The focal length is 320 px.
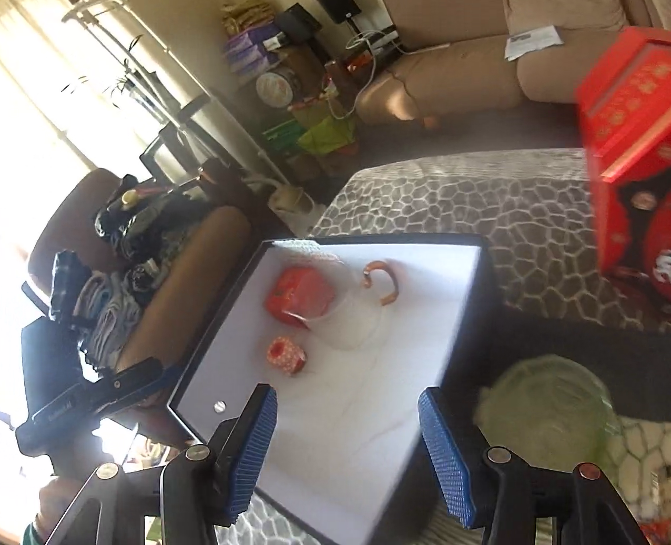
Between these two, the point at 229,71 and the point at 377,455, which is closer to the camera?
the point at 377,455

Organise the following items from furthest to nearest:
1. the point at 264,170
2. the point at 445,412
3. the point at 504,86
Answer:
the point at 264,170 → the point at 504,86 → the point at 445,412

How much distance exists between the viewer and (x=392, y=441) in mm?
304

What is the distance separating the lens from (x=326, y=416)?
368 mm

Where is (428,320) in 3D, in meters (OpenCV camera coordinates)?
(0.111, 0.056, 0.372)

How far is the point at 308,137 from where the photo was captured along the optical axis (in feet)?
4.961

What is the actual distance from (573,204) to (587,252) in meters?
0.089

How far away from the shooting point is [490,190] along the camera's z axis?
456 millimetres

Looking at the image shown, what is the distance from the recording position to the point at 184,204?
104.6 centimetres

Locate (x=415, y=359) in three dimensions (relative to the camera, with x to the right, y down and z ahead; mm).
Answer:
(91, 98, 354)

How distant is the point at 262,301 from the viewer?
18.44 inches

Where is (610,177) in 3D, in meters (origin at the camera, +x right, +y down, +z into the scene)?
(0.189, -0.075, 0.158)

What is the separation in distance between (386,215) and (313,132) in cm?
111.2

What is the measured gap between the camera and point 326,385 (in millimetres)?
397

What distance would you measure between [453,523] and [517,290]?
0.262 meters

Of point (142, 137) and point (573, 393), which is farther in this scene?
point (142, 137)

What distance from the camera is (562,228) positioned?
0.343 m

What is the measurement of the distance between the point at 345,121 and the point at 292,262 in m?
1.142

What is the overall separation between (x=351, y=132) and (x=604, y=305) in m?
1.358

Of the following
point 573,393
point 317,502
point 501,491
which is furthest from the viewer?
point 317,502

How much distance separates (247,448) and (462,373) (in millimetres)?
210

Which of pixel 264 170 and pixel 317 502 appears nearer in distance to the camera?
pixel 317 502

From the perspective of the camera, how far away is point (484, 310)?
26.7cm
